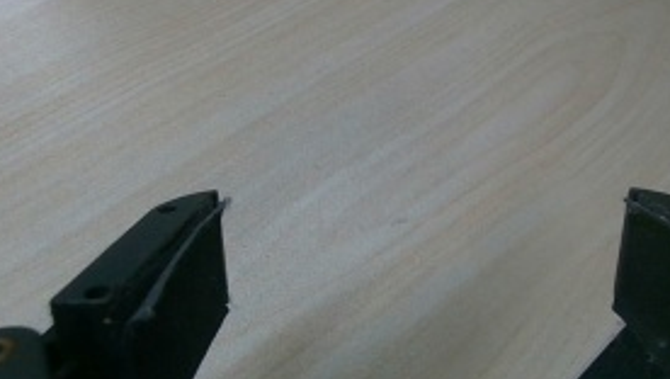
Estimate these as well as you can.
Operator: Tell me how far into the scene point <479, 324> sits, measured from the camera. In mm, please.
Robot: ~131mm.
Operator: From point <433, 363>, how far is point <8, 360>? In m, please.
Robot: ~0.089m.
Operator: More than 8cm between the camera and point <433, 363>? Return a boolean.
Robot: True
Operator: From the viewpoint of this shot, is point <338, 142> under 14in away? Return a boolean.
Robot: True
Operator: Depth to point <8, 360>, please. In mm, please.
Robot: ~66mm.
